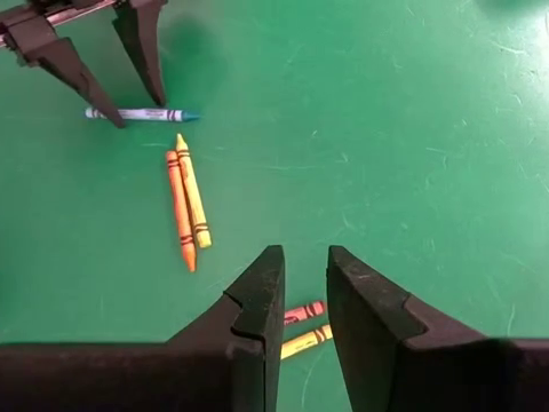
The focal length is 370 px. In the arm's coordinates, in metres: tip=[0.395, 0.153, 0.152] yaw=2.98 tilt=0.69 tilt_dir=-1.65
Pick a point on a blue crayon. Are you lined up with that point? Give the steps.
Blue crayon: at (158, 115)
Where the gripper would land, going straight down: (309, 302)
Offset right in the picture ≈ -0.116 m
Offset up in the picture ≈ 0.145 m
Picture right, in the arm's axes = (cos(yaw), sin(yaw)) = (cos(2.98), sin(2.98)) = (-0.987, 0.161)
Picture up, in the arm's axes = (-sin(yaw), cos(yaw)) = (-0.161, -0.987)
Move = offset right × picture right + offset up × picture up = -0.116 × (-0.987, 0.161) + 0.145 × (-0.161, -0.987) = (0.091, -0.162) m
Goal = tip + move = (0.395, 0.153) + (0.091, -0.162) = (0.486, -0.009) m
Distance to move = √(0.091² + (-0.162)²) = 0.186 m
Lined up (within 0.02 m)? 0.186 ≥ 0.02, so no
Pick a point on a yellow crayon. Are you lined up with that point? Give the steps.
Yellow crayon: at (183, 152)
Where the gripper would land, going straight down: (309, 302)
Offset right in the picture ≈ -0.091 m
Offset up in the picture ≈ 0.110 m
Picture right, in the arm's axes = (cos(yaw), sin(yaw)) = (cos(2.98), sin(2.98)) = (-0.987, 0.161)
Picture up, in the arm's axes = (-sin(yaw), cos(yaw)) = (-0.161, -0.987)
Move = offset right × picture right + offset up × picture up = -0.091 × (-0.987, 0.161) + 0.110 × (-0.161, -0.987) = (0.072, -0.123) m
Goal = tip + move = (0.395, 0.153) + (0.072, -0.123) = (0.467, 0.030) m
Distance to move = √(0.072² + (-0.123)²) = 0.143 m
Lined up (within 0.02 m)? 0.143 ≥ 0.02, so no
